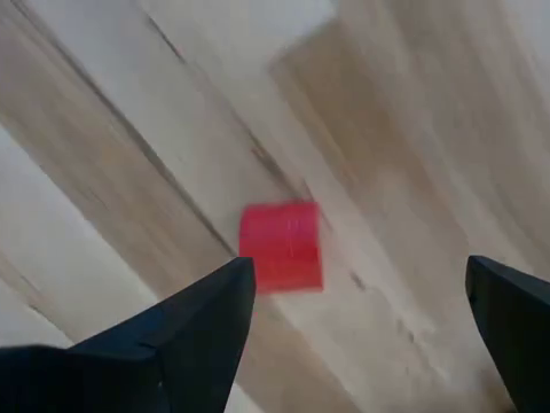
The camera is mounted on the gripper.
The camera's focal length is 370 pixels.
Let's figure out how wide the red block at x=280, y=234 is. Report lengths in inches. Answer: About 1.2 in across.
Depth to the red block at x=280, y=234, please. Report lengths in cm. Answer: Its depth is about 14.3 cm.
